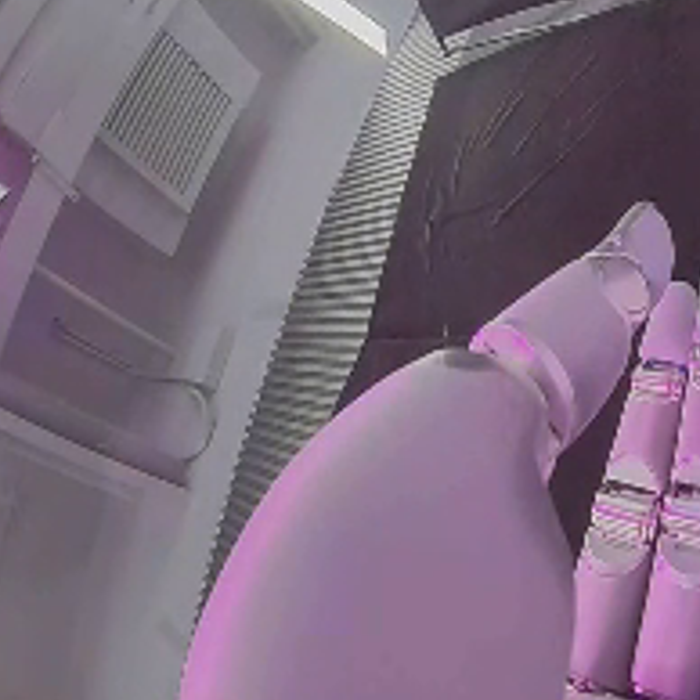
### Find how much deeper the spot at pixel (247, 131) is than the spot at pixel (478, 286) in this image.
1.07 m

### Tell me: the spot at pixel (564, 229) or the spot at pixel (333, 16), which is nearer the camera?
the spot at pixel (564, 229)

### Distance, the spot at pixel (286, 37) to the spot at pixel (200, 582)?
1.88 m

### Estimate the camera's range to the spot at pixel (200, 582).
1.38 m

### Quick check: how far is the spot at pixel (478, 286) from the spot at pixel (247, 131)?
1.44 m

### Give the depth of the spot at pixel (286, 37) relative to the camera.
2.23 m

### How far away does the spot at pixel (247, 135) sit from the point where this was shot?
2.07 m

